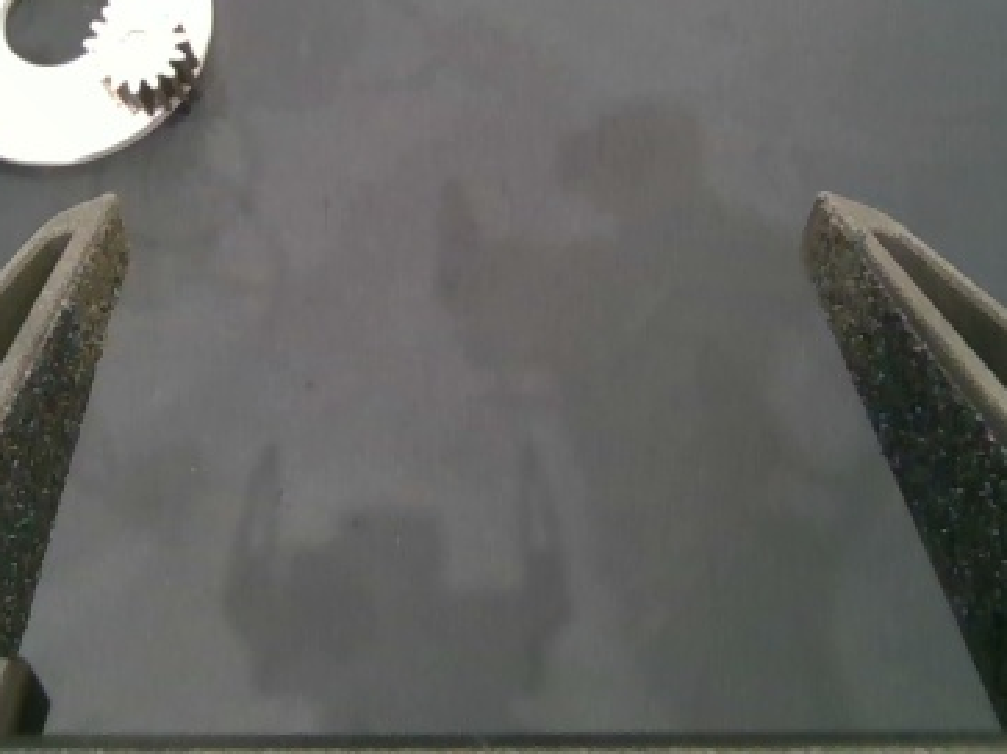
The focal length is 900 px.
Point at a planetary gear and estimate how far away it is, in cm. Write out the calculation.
Position in the image: (137, 42)
Edges: (86, 43), (196, 79)
Apparent size = sqrt((196 - 86)^2 + (79 - 43)^2) = 116 px
True size ≈ 5.1 cm
Distance from the camera = focal length * true size / apparent size = 900 * 5.1 / 116 = 39.6 cm
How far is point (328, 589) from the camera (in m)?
0.350
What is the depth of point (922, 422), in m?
0.096
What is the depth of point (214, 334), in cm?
37.3
